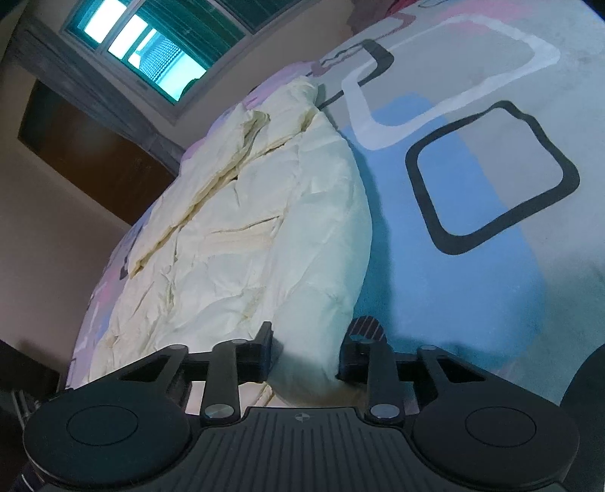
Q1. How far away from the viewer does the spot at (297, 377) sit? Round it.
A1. Depth: 4 inches.

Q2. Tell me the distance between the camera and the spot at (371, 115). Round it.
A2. I'd estimate 10 inches.

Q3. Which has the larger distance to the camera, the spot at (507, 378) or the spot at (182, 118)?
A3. the spot at (182, 118)

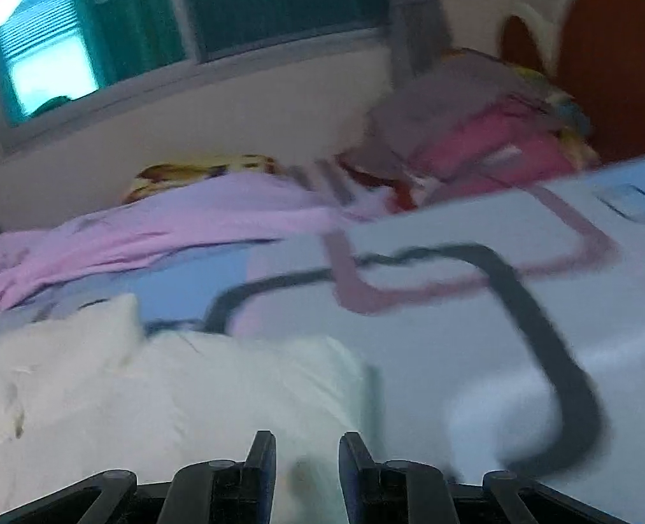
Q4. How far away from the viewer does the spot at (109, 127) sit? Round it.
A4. Depth: 61 inches.

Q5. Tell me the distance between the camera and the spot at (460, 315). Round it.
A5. I'd estimate 12 inches.

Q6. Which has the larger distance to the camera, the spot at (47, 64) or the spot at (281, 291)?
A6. the spot at (47, 64)

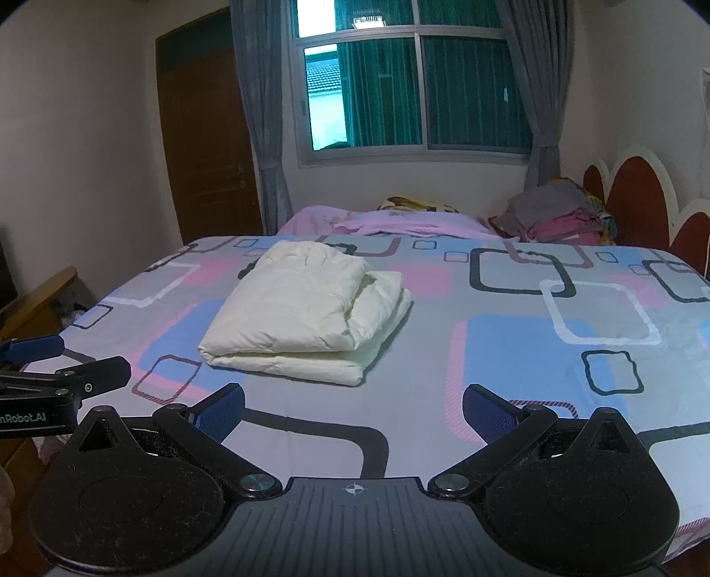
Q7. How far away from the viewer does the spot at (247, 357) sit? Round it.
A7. Depth: 15 inches.

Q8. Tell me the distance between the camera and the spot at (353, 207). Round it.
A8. I'd estimate 85 inches.

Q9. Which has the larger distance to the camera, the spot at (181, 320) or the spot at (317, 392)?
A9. the spot at (181, 320)

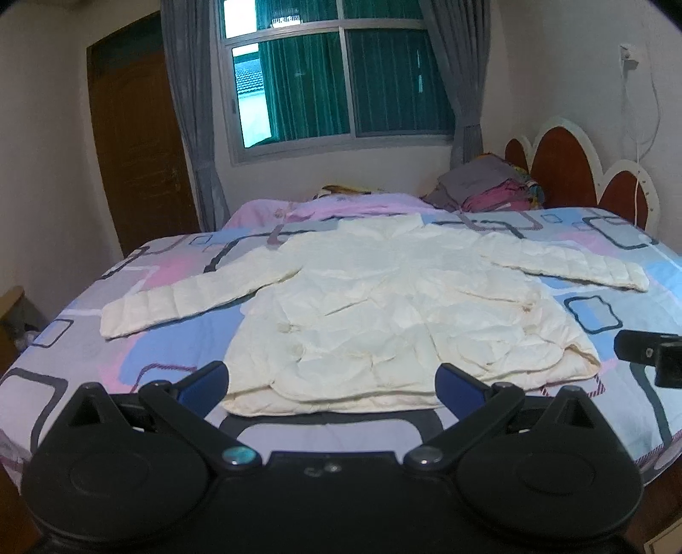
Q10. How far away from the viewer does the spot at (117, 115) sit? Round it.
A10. Depth: 67 inches.

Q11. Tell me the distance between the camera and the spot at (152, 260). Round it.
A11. I'd estimate 31 inches.

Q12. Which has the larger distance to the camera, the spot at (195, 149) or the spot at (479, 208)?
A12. the spot at (195, 149)

